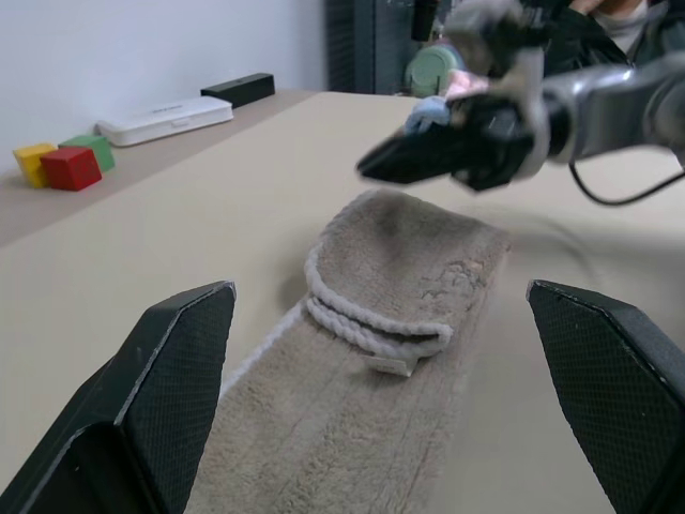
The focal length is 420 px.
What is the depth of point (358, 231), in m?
0.32
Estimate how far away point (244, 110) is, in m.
0.76
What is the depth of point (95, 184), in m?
0.49
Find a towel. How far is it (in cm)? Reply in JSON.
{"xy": [319, 433], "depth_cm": 19.7}
